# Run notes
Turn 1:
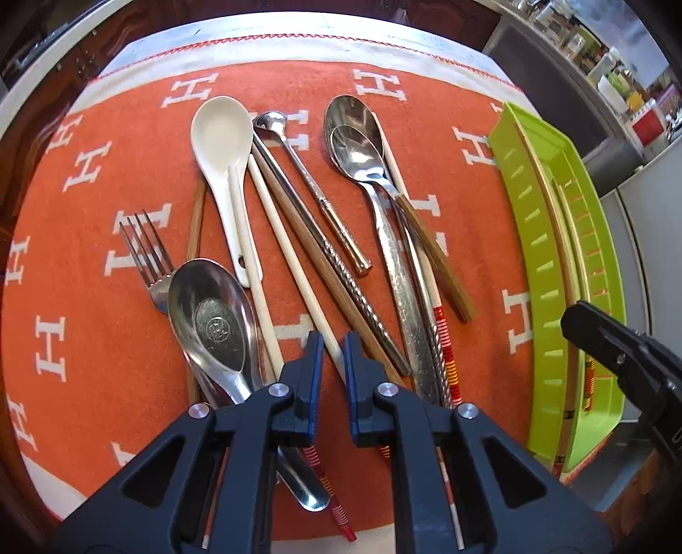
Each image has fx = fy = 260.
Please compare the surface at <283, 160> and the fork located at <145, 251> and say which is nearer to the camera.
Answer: The fork located at <145, 251>.
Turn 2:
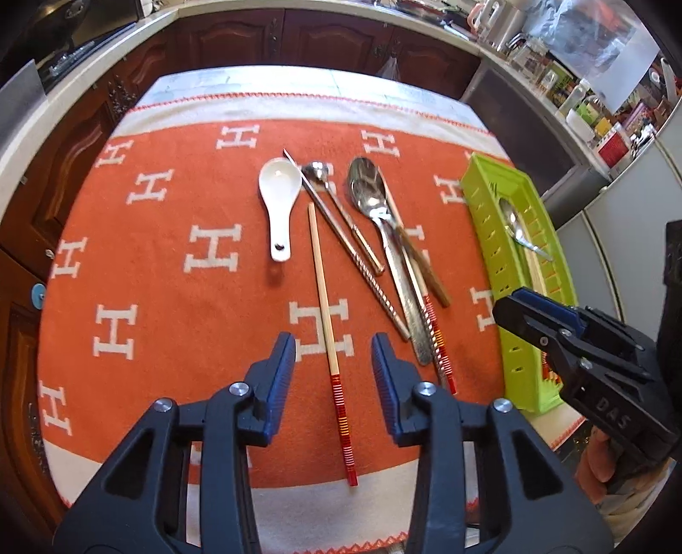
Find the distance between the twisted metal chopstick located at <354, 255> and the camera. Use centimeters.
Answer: 21.9 cm.
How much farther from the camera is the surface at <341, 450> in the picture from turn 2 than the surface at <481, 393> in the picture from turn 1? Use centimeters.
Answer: 2.4 cm.
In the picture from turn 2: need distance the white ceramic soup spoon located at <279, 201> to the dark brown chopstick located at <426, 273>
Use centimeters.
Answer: 14.4 cm.
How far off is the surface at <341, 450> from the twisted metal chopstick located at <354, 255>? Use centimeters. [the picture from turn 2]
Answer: 15.5 cm.
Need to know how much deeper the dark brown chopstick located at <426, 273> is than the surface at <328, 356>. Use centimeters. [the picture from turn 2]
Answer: 4.2 cm.
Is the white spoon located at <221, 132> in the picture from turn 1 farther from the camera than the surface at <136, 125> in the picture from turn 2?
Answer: No.
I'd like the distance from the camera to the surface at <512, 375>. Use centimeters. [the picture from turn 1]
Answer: 13.7 cm.
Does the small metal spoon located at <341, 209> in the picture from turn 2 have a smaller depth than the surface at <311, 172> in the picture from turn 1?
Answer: No.
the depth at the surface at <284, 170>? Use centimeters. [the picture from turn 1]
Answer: 15.3 cm.
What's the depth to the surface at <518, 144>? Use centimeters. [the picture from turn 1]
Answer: 15.5 cm.
